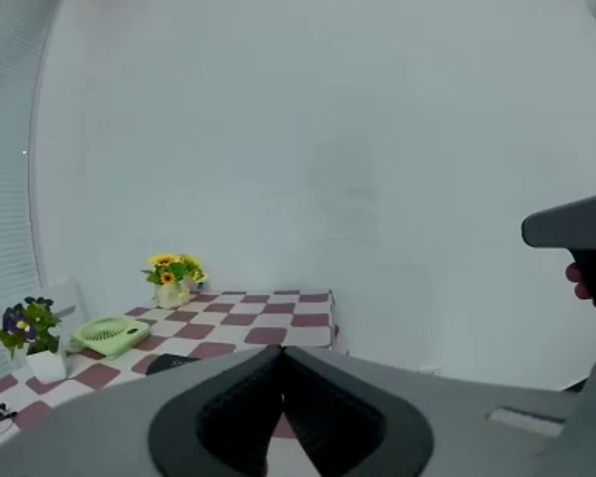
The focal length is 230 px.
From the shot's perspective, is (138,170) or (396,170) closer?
(396,170)

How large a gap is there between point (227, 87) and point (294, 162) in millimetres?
359

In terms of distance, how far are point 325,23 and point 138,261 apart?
1.11 m

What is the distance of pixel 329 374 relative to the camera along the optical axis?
78mm

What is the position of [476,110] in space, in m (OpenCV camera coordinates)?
(0.587, -0.414, 0.605)

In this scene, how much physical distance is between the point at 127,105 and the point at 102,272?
72.0cm

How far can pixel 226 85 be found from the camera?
684 millimetres

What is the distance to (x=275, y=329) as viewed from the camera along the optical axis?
0.49 metres

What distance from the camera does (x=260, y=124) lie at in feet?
2.25

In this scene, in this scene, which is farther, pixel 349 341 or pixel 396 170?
pixel 349 341

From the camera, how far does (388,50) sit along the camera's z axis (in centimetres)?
61.4

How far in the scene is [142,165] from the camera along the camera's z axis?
746 mm

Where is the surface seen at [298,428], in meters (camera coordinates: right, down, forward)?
(0.001, 0.088, 0.091)

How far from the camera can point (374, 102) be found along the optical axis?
64.3 cm

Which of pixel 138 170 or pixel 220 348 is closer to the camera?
pixel 220 348

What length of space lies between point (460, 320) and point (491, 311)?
0.410ft

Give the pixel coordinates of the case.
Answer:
(169, 365)

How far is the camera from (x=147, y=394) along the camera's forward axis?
58 mm
